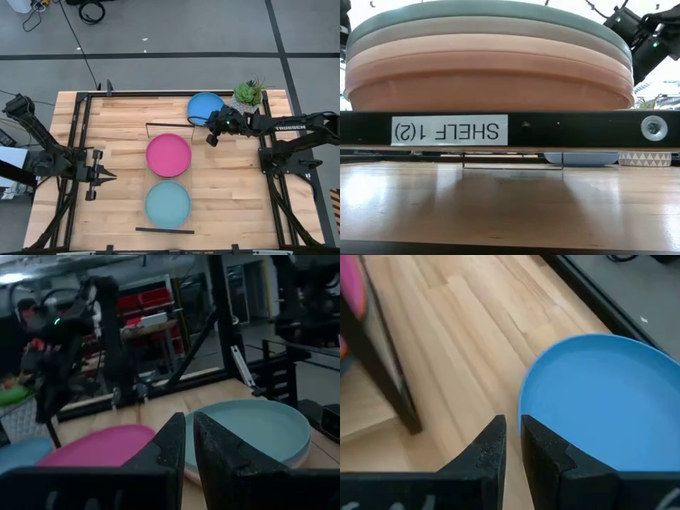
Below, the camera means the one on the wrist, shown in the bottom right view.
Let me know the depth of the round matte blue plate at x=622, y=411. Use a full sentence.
The round matte blue plate at x=622, y=411 sits 25.0 centimetres from the camera.
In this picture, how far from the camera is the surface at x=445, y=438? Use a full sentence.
The camera sees the surface at x=445, y=438 at a depth of 20.6 centimetres.
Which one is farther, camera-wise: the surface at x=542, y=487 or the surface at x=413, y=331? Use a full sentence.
In terms of distance to the camera, between the surface at x=542, y=487 and the surface at x=413, y=331 the larger belongs to the surface at x=413, y=331.
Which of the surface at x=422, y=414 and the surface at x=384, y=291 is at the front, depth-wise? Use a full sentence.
Comparing the surface at x=422, y=414 with the surface at x=384, y=291, the nearer to the camera is the surface at x=422, y=414.
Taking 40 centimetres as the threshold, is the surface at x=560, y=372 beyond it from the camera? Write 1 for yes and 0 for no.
0
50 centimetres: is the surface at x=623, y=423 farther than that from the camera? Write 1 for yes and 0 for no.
0
